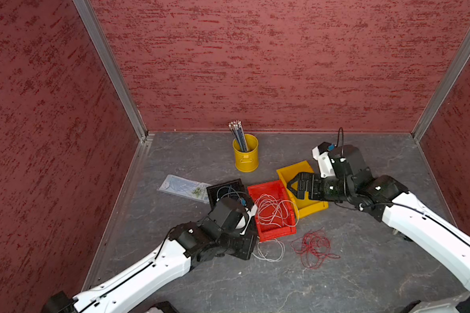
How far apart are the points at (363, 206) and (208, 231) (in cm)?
32.3
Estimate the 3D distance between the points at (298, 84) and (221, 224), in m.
0.669
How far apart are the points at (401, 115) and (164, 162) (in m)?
0.990
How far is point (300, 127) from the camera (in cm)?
125.0
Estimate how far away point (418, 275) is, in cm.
86.4
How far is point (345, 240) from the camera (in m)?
0.933
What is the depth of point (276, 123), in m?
1.243
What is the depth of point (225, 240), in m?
0.650
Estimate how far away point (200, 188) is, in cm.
104.3
